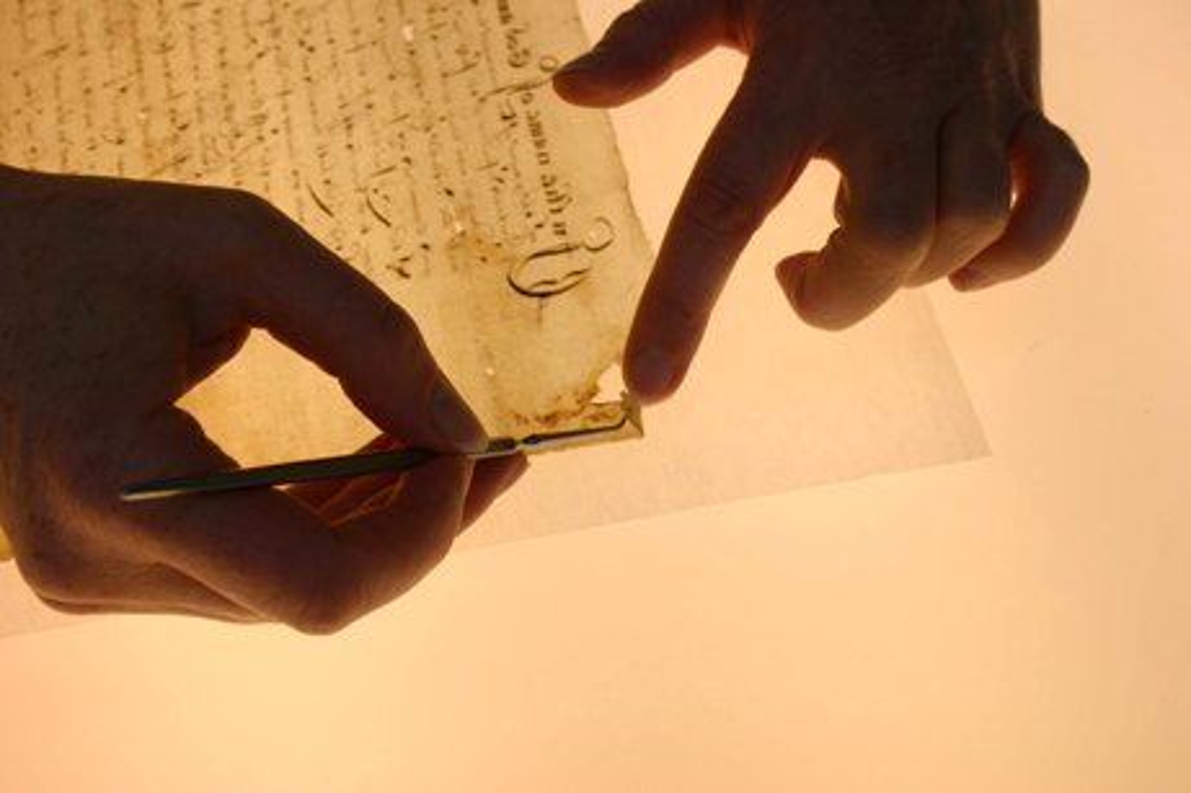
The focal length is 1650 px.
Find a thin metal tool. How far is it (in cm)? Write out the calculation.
Pixel: (347, 463)
Endpoints: (120, 494), (636, 422)
Size in pixels = √((636 − 120)² + (494 − 422)²) = 521 px
True size ≈ 13.5 cm
Depth = focal length × true size / size in pixels = 1650 × 13.5 / 521 = 42.8 cm
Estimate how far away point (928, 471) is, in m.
0.567
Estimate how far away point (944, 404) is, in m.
0.578
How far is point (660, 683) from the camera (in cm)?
54.1
